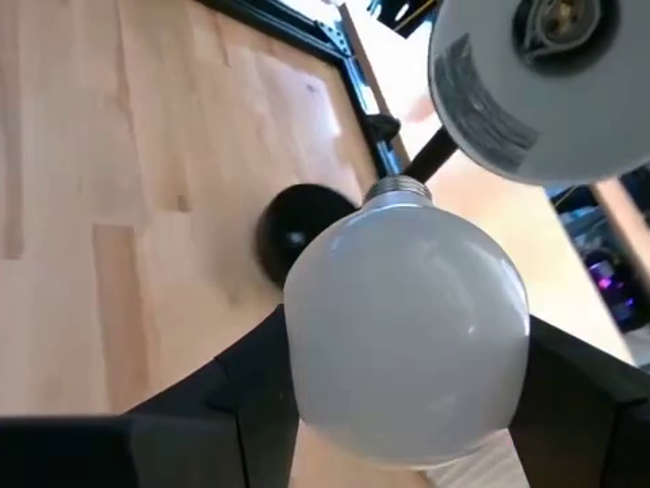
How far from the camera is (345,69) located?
76.9 centimetres

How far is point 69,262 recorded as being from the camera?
1.107 feet

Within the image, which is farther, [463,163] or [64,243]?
[463,163]

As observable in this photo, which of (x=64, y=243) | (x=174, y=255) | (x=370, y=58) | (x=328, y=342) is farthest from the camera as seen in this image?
(x=370, y=58)

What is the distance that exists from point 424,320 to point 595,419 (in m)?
0.030

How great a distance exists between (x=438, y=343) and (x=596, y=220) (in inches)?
125.76

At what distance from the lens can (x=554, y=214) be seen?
129.2 centimetres

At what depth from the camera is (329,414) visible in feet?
0.275

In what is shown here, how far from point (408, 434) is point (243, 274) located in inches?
14.24

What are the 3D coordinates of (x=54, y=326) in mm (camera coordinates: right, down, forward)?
(-183, 56, 310)

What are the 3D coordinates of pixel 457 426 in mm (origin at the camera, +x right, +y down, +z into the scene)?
(24, 34, 79)

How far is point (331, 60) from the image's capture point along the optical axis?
764 mm

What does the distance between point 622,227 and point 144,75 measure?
7.673 ft

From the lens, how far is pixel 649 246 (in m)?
2.296

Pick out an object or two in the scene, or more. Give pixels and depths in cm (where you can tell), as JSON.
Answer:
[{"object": "white lightbulb", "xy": [406, 338], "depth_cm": 7.8}, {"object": "socket", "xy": [565, 25]}]

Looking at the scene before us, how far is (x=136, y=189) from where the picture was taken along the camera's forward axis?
40.3 cm

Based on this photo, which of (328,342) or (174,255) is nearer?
(328,342)

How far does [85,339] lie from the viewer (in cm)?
31.8
